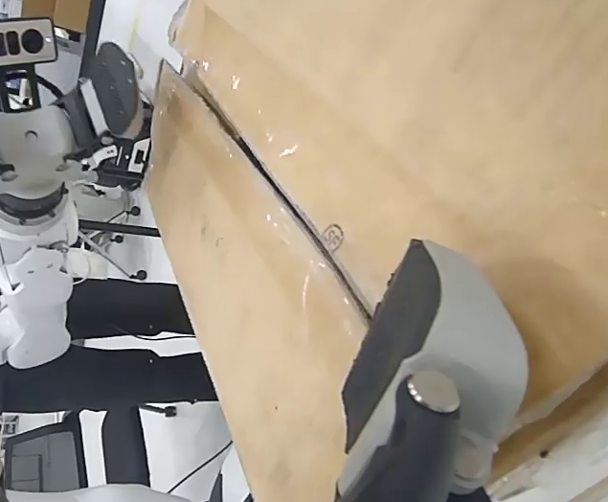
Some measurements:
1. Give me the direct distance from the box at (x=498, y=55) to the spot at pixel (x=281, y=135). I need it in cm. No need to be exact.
9 cm
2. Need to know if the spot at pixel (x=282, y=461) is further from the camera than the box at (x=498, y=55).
yep
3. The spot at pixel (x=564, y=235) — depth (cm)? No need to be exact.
11 cm
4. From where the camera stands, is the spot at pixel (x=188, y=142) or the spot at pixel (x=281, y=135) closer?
the spot at pixel (x=281, y=135)
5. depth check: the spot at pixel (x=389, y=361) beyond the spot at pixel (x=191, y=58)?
nope
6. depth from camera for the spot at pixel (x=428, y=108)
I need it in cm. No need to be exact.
15 cm
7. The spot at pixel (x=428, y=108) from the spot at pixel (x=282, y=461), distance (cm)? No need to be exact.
15 cm
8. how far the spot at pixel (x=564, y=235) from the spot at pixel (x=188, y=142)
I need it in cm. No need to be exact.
23 cm
